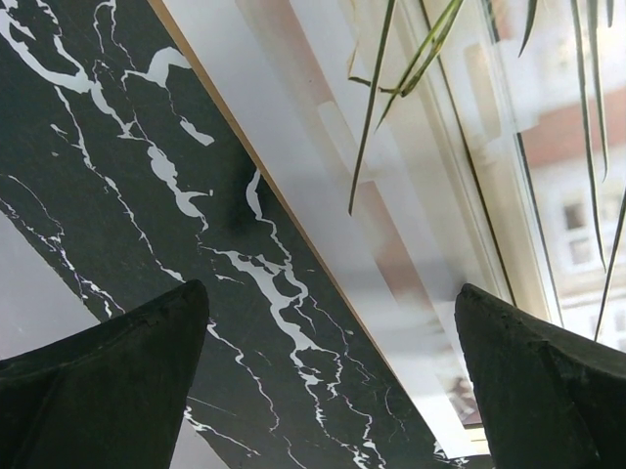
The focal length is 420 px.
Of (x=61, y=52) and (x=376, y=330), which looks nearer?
(x=61, y=52)

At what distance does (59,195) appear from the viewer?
161mm

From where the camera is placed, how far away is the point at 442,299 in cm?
15.2

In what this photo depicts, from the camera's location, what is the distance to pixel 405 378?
0.183 metres

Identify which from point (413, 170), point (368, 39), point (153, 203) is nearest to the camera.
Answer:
point (368, 39)

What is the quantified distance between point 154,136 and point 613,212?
0.141 metres

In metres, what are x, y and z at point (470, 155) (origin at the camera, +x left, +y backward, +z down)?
(-0.044, -0.116, -0.022)

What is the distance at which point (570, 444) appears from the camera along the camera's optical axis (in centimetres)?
7.4

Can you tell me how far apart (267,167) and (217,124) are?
1.9 cm

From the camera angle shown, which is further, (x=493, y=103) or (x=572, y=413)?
(x=493, y=103)

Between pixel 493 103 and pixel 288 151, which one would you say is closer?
pixel 493 103

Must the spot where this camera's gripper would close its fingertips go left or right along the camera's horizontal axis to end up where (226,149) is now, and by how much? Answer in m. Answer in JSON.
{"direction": "left", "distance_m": 0.033}

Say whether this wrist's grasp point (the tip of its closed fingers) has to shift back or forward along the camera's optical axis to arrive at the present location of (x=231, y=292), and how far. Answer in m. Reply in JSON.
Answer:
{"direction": "forward", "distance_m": 0.028}

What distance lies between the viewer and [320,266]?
158 millimetres

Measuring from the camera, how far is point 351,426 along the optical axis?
0.758 feet

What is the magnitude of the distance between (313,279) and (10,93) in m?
0.116

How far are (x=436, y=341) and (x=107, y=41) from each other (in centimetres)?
15.0

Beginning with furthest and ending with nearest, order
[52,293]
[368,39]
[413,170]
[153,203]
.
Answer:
[52,293], [153,203], [413,170], [368,39]

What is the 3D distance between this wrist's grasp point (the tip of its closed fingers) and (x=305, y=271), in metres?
0.016

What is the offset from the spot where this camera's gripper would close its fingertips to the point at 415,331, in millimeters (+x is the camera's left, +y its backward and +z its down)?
(-34, -15, 19)

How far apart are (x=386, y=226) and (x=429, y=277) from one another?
0.027 m

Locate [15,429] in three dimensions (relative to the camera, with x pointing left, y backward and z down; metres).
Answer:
(0.043, -0.063, 0.028)

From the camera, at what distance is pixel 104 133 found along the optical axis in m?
0.139

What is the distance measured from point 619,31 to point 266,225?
4.42 inches

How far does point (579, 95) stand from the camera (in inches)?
3.94

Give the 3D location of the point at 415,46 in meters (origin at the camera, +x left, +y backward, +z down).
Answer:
(-0.025, -0.101, -0.046)

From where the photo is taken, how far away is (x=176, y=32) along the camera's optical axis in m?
0.113
